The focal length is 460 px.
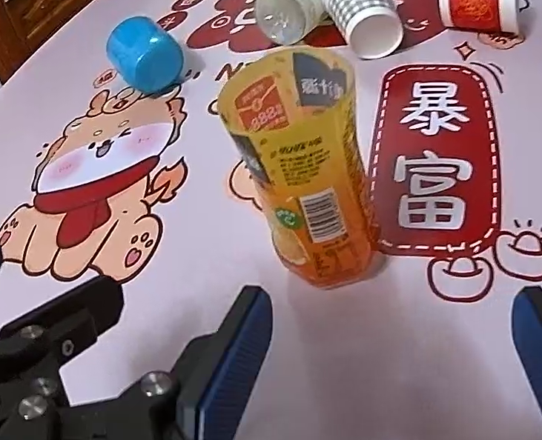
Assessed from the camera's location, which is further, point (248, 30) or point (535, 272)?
point (248, 30)

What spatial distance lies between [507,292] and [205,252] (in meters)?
0.197

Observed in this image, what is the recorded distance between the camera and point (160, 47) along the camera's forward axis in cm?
43.0

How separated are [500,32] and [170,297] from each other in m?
0.394

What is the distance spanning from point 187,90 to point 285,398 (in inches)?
12.96

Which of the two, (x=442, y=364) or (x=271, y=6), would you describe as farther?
(x=271, y=6)

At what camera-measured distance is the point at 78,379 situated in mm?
275

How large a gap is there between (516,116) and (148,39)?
0.364m

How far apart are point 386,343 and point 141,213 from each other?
0.215 meters

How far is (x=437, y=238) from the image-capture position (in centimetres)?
26.7

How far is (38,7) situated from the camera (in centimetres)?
137.0

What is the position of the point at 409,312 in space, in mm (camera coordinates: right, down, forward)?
(76, 53, 244)

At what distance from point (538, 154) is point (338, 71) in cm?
18.0

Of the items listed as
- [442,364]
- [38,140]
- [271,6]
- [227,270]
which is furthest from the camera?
[38,140]

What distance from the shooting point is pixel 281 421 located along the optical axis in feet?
0.743

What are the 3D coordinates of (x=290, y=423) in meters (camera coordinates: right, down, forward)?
(0.005, 0.108, 0.225)

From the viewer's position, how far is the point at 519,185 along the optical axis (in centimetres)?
27.2

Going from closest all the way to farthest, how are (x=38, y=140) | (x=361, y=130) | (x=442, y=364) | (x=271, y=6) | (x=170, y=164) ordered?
(x=442, y=364)
(x=361, y=130)
(x=170, y=164)
(x=271, y=6)
(x=38, y=140)

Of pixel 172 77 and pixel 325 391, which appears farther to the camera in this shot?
pixel 172 77

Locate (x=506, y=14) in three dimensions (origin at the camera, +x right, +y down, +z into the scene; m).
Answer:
(0.212, -0.193, 0.349)

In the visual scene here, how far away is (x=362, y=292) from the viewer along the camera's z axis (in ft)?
0.854

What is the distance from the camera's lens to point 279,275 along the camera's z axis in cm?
28.4

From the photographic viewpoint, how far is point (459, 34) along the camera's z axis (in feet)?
1.316
